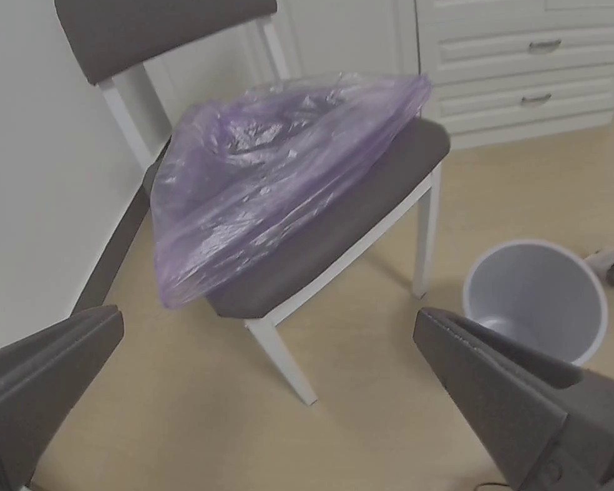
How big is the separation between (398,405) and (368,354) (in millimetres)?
121

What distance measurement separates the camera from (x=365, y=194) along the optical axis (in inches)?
14.54

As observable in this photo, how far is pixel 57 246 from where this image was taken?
28.60 inches

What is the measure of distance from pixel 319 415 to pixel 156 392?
0.367m

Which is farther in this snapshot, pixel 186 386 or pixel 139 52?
pixel 186 386

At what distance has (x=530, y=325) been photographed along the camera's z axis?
60.1 centimetres

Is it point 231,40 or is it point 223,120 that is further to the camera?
point 231,40

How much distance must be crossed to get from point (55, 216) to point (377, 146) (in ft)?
2.730

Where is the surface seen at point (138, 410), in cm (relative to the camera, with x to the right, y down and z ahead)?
(-36.7, 40.2, 67.6)

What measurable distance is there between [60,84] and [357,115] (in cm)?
87.8

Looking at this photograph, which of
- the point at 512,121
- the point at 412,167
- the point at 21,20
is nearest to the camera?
the point at 412,167

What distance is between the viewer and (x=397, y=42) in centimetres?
73.5

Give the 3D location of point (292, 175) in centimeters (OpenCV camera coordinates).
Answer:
(-1.5, -7.1, 32.6)

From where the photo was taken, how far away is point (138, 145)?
1.619ft

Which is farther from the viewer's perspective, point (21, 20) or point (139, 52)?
point (21, 20)

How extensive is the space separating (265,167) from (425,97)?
0.823 feet

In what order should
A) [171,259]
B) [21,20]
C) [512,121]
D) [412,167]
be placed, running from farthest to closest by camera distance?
[512,121] → [21,20] → [412,167] → [171,259]

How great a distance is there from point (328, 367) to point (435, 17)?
0.877 m

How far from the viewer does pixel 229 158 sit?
1.317 ft

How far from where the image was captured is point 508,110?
895 mm

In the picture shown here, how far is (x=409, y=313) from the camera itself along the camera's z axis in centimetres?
73.1

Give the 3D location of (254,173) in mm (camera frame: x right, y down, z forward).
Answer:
(-54, -73, 324)

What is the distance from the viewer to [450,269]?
2.543 ft
